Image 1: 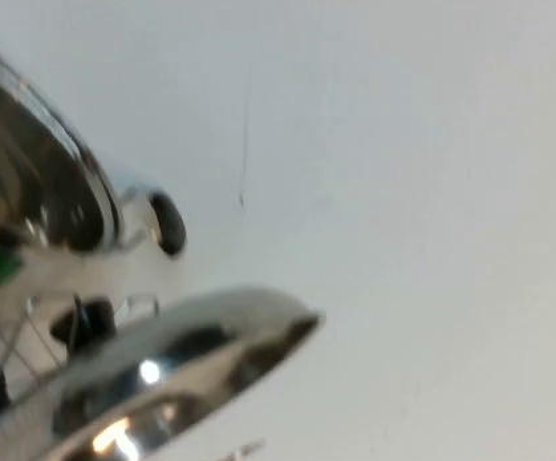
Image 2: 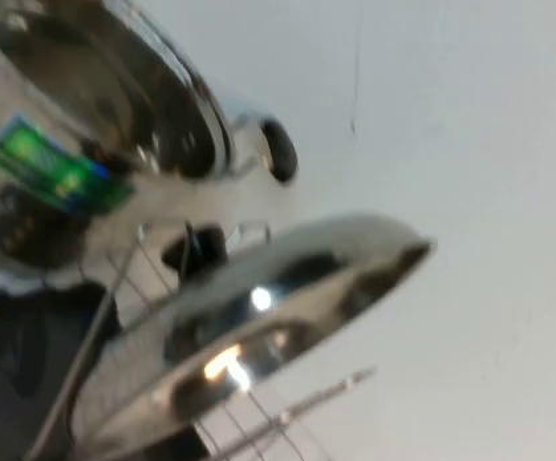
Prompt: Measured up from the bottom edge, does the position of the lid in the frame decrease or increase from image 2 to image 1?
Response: decrease

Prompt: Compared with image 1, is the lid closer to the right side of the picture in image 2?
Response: yes

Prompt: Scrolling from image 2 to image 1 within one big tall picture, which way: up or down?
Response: up

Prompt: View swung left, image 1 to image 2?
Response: yes

